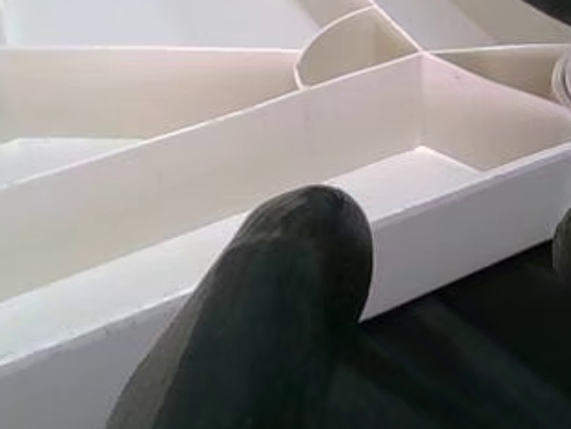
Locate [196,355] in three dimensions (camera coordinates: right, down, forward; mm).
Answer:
(-7, 11, 62)

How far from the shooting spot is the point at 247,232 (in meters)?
0.083

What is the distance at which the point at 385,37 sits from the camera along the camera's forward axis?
0.148 metres

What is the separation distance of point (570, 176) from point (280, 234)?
0.065 metres

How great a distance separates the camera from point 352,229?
8.4 cm

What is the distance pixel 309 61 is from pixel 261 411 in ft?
0.304

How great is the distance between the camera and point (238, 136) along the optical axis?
128 mm

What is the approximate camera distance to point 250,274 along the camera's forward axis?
0.070 metres

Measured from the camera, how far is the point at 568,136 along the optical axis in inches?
4.79

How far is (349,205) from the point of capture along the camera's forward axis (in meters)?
0.089

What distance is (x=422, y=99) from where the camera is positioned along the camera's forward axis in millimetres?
141

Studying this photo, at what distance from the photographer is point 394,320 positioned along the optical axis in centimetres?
13.1

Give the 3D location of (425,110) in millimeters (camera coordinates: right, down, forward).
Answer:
(28, -20, 142)

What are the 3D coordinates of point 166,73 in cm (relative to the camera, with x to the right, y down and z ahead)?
(-2.2, -2.8, 15.0)
